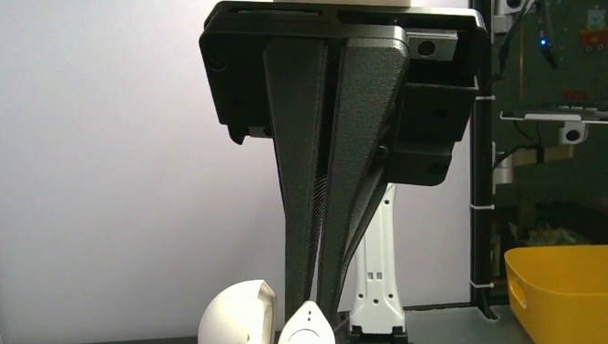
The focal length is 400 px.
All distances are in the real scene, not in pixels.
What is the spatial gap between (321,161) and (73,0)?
0.808 m

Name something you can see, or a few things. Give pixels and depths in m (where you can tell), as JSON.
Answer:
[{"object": "raised lid", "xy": [233, 334]}, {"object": "yellow bin", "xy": [601, 297], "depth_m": 0.563}]

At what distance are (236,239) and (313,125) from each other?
712 mm

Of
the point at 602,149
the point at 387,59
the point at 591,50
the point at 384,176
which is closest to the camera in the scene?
the point at 387,59

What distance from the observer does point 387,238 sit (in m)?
0.463

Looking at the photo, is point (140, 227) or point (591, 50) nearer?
point (140, 227)

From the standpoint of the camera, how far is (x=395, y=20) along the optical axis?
0.136 meters

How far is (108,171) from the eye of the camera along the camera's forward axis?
2.590 ft

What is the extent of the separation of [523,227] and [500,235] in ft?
0.174

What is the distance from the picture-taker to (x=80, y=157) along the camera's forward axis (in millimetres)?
786

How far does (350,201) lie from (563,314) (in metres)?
0.627

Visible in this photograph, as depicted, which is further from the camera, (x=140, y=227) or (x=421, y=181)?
(x=140, y=227)

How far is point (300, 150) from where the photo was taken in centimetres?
12.1

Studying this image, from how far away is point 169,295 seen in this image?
2.683 ft

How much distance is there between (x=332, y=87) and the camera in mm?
133

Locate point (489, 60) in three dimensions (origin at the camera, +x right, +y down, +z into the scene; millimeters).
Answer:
(333, -200, 715)

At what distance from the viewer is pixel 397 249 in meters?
0.801

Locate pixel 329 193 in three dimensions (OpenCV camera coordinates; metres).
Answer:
(0.008, 0.006, 0.121)
